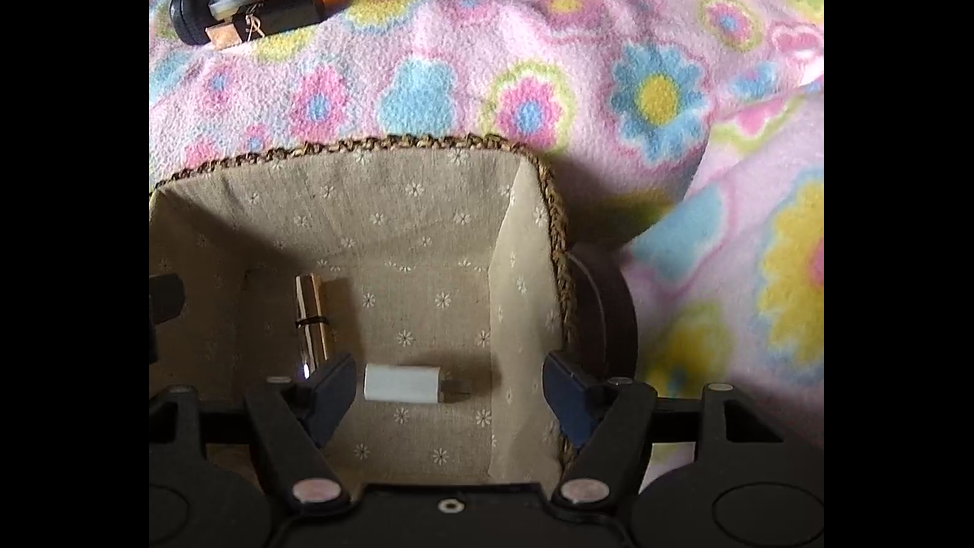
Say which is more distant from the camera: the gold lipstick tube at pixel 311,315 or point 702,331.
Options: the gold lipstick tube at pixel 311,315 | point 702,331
the gold lipstick tube at pixel 311,315
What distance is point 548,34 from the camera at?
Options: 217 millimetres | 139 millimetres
217 millimetres
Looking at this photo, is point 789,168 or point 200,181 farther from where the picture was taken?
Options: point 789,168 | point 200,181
point 200,181
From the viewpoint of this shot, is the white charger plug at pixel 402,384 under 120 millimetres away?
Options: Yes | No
No
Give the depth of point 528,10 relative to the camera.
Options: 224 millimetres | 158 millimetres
224 millimetres
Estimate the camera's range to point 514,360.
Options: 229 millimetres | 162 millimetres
229 millimetres
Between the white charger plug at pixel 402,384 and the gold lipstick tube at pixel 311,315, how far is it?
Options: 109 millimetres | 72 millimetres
72 millimetres
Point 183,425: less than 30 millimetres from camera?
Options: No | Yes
No
